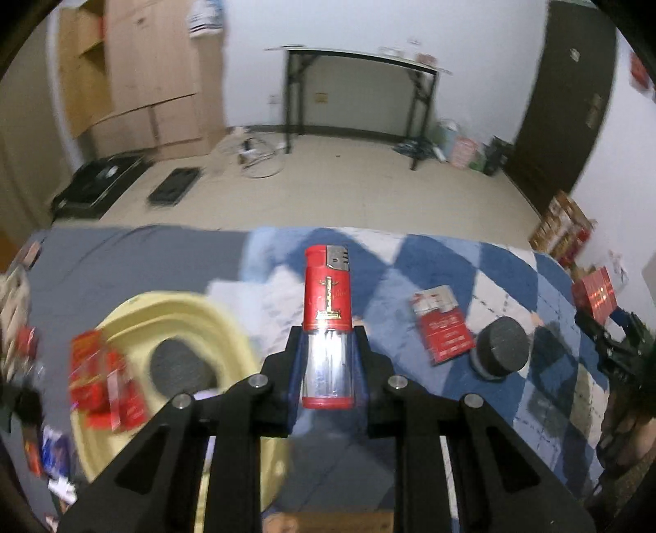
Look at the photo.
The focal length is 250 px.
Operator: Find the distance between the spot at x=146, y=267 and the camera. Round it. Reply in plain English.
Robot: The camera depth at the spot at x=146, y=267 is 32 cm.
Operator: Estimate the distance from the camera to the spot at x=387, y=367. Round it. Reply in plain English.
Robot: The depth of the spot at x=387, y=367 is 9 cm.
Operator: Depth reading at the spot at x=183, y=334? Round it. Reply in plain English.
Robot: The distance from the camera to the spot at x=183, y=334 is 25 cm.
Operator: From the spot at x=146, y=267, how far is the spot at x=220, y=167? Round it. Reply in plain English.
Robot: A string stretched from the spot at x=146, y=267 to the spot at x=220, y=167 would measure 124 cm.
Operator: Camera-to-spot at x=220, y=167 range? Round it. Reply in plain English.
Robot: The camera is separated from the spot at x=220, y=167 by 135 cm.
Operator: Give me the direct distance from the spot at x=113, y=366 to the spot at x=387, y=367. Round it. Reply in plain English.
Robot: In the real scene, the spot at x=113, y=366 and the spot at x=387, y=367 are separated by 27 cm, point to point.
